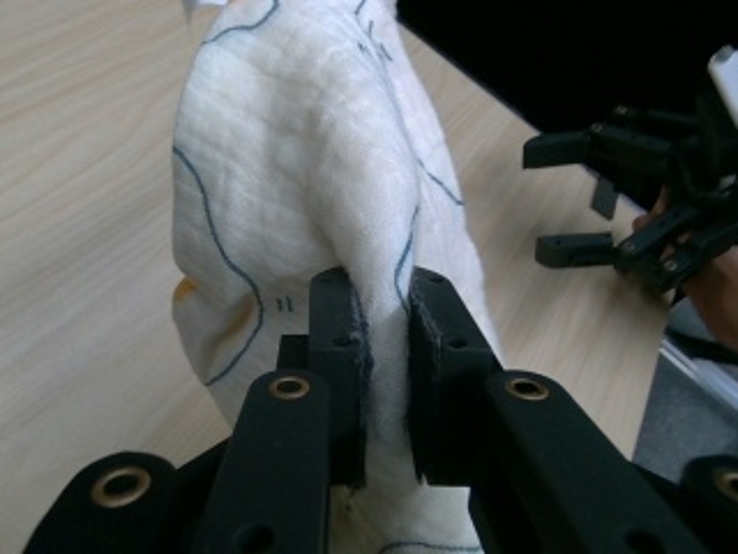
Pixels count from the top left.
What depth does the camera see the surface at (56, 61) at? Answer in a sentence.
=> The distance from the camera to the surface at (56, 61) is 28.7 cm.
Depth ordering question: the surface at (573, 148) in front of the surface at (702, 370) relative to the camera?
=> yes
Kindly provide the distance between the surface at (291, 271) and the surface at (478, 135). Answer in a sentence.
=> From the surface at (291, 271) to the surface at (478, 135) it is 33.7 cm.
How far would I have to move to get from the surface at (56, 61) to the surface at (573, 148) in a straight line? Answer in a sentence.
=> A straight line from the surface at (56, 61) to the surface at (573, 148) would be 33.2 cm long.
Checking: how far is the surface at (492, 448) from my camera right now? Answer in a sentence.
=> The depth at the surface at (492, 448) is 7.0 cm.
